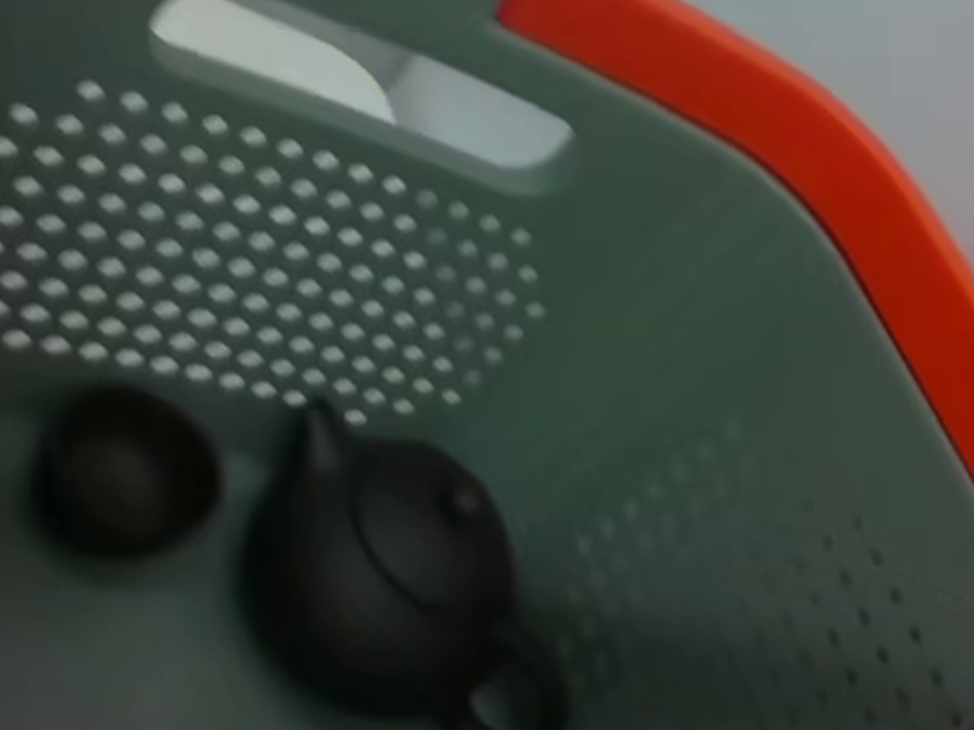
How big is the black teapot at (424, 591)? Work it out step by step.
Actual size ~ 8.4 cm
Opposite edges: (252, 522), (526, 633)
Size in the image = sqrt((526 - 252)**2 + (633 - 522)**2) = 296 px
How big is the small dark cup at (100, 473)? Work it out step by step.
Actual size ~ 4.7 cm
Opposite edges: (35, 473), (220, 473)
Size in the image = 220 - 35 = 185 px
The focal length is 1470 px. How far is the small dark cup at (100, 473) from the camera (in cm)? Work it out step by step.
Depth = focal length * actual size / size in the image = 1470 * 4.7 / 185 = 37.3 cm
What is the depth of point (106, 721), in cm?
34.1
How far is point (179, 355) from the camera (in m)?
0.375
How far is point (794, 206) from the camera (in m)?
0.376
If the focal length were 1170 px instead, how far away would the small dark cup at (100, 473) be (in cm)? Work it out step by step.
Depth = focal length * actual size / size in the image = 1170 * 4.7 / 185 = 29.7 cm
